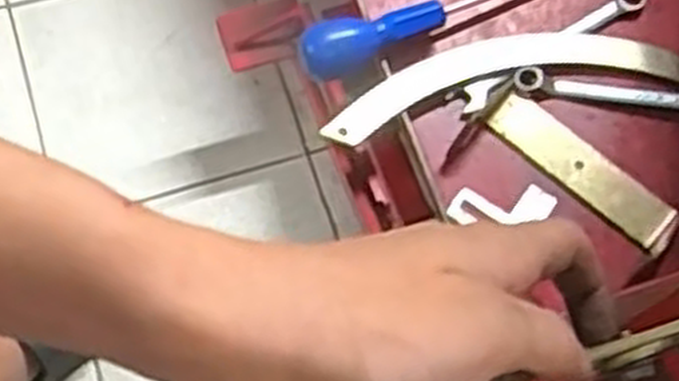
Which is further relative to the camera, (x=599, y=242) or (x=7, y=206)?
(x=599, y=242)

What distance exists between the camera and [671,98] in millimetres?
616

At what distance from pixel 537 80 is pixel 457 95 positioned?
0.163ft

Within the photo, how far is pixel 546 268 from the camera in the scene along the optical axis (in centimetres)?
30.7

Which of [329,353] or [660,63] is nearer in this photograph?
[329,353]

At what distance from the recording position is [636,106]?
0.617 m

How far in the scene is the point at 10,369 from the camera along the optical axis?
0.653 m

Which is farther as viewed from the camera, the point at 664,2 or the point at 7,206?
the point at 664,2

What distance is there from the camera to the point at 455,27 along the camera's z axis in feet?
2.076

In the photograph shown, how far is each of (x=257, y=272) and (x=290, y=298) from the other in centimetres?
1.1

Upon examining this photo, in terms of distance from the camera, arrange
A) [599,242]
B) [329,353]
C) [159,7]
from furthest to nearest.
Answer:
[159,7] > [599,242] > [329,353]

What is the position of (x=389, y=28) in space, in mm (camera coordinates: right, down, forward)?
(30, -98, 601)

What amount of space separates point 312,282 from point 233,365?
1.13 inches

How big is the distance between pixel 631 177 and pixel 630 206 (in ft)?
0.069

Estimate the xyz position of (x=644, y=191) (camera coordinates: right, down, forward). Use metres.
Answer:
(0.182, 0.001, 0.603)

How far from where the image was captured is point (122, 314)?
250 millimetres

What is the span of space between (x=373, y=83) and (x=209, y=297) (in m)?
0.374

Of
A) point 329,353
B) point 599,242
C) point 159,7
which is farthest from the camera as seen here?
point 159,7

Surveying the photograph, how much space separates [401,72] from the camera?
1.997 ft

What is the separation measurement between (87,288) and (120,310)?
0.033 ft

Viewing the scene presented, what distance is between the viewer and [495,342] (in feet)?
0.834

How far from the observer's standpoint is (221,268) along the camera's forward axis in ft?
0.821

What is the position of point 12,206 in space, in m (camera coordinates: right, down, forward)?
(-0.081, 0.004, 0.244)
